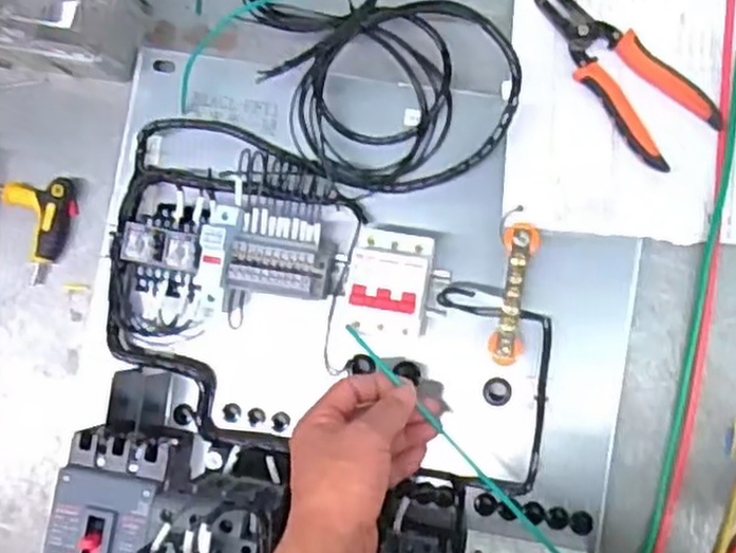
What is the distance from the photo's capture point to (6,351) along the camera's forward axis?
2.240 ft

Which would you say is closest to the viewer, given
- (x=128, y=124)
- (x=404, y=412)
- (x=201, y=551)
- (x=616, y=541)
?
(x=201, y=551)

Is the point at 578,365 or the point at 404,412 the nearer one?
the point at 404,412

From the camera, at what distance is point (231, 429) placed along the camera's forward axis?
2.110ft

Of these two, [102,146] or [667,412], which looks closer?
[667,412]

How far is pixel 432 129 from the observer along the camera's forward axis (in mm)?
633

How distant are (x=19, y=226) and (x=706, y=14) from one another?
581 mm

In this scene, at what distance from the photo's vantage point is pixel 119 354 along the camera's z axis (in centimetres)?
64.3

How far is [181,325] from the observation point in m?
0.64

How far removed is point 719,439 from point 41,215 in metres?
0.56

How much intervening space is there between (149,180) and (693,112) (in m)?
0.43

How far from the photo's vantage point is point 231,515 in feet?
1.74

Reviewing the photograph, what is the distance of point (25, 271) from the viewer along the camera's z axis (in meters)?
0.68

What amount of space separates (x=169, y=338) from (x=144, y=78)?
0.712 ft

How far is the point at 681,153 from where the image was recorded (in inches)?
23.84

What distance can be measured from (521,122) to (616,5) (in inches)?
4.78

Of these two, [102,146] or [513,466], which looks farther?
[102,146]

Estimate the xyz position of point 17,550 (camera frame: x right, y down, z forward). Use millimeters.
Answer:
(-283, 221, 670)

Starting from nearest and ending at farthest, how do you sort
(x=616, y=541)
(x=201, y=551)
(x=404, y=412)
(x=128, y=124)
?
(x=201, y=551), (x=404, y=412), (x=616, y=541), (x=128, y=124)

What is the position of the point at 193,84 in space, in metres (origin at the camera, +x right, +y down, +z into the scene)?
(-0.143, -0.158, 0.660)

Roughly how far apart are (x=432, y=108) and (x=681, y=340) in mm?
262

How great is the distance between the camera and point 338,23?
0.59 m

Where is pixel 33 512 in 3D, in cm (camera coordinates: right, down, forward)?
(-27.2, 19.1, 67.2)
